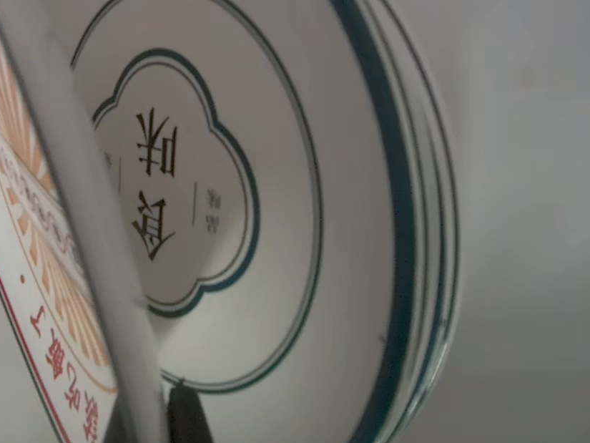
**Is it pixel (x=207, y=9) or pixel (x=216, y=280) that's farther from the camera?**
pixel (x=216, y=280)

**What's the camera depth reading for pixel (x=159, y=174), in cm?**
14.1

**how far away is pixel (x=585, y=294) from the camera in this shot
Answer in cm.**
12.7

